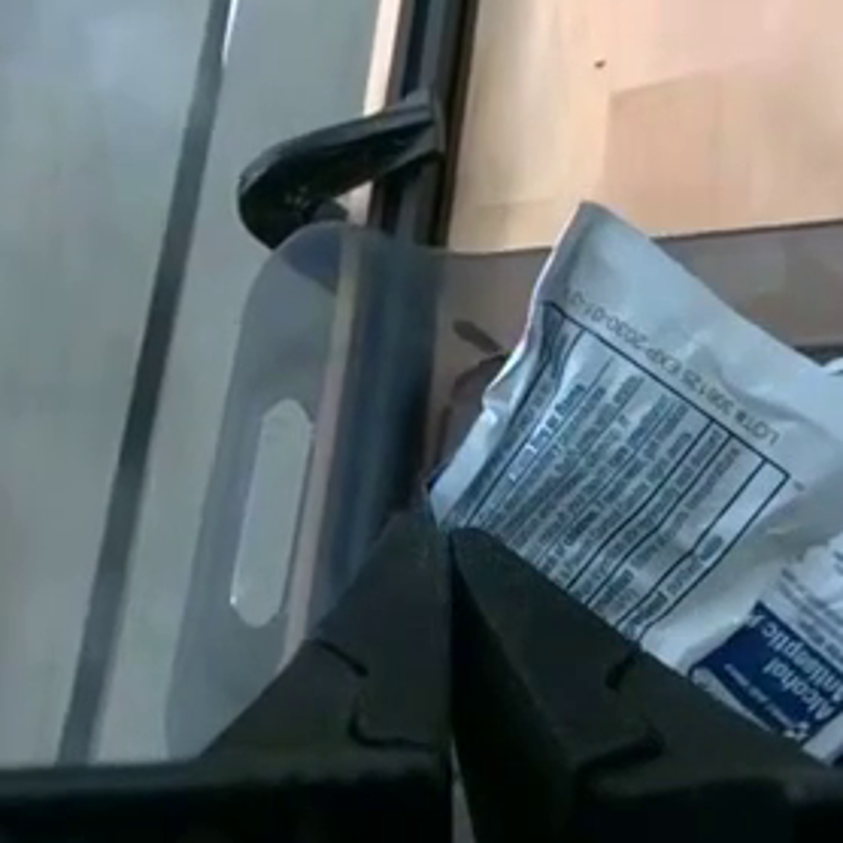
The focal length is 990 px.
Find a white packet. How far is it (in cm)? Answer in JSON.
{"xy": [671, 459], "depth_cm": 10.1}
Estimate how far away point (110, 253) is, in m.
1.980
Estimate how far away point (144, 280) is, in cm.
188.6
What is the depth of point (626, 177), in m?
0.288
